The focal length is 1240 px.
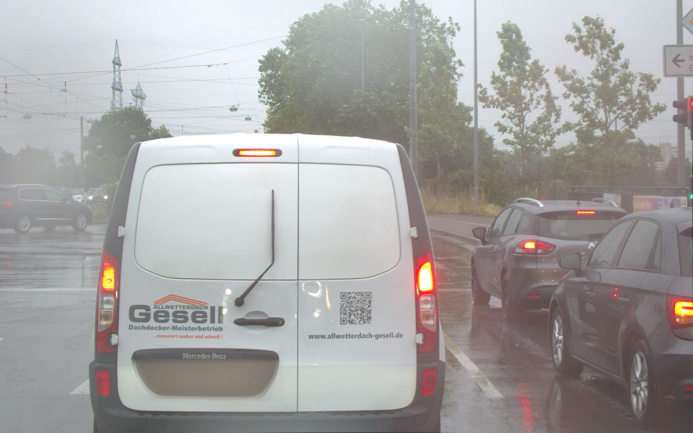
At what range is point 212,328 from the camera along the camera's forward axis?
573 cm

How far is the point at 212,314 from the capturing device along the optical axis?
577 cm

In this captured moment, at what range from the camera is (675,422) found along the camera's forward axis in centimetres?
744

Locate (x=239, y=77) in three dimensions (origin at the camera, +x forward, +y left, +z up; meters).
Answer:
(5.73, 0.49, 0.62)

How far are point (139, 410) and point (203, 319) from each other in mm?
520

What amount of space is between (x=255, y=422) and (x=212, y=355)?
0.37 m

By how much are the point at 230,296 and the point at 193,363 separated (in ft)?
1.17

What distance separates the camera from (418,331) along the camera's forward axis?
19.1ft

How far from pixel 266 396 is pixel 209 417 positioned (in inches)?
10.9

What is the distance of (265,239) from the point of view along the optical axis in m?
5.76

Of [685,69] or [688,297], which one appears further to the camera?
[685,69]

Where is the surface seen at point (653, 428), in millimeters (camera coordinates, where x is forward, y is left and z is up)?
(7374, -1842, -1283)

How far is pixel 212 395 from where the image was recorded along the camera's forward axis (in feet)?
18.8

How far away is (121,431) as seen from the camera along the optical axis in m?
5.71

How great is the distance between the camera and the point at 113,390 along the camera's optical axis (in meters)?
5.79

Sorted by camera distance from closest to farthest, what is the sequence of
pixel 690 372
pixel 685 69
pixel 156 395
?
pixel 156 395 < pixel 690 372 < pixel 685 69

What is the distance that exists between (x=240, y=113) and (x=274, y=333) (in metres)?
1.03

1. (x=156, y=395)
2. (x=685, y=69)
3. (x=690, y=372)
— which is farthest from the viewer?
(x=685, y=69)

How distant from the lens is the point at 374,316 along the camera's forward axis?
579 cm

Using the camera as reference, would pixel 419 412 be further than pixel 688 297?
No

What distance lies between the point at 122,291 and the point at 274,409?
90 cm

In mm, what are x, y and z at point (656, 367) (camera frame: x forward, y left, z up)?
(7291, -1843, -910)

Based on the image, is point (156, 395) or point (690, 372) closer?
point (156, 395)
